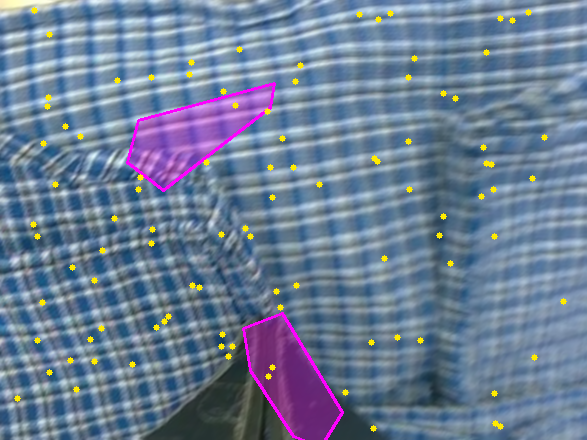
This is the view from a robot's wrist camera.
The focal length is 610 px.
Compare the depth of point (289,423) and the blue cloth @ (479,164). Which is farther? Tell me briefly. The blue cloth @ (479,164), I'd say.
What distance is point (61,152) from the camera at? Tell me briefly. 0.149 m or so.
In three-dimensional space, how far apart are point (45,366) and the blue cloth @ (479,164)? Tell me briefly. Estimated: 0.124 m.
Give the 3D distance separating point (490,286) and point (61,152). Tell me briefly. Looks like 0.116 m.
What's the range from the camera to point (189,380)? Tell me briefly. That's 0.160 m.
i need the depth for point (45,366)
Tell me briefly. Its depth is about 0.156 m.
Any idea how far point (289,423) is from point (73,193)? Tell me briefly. Looks like 0.092 m.
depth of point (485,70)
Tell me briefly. 0.156 m from the camera.
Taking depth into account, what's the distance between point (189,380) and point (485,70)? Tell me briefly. It comes to 0.112 m.
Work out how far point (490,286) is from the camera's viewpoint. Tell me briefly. The depth is 0.162 m.
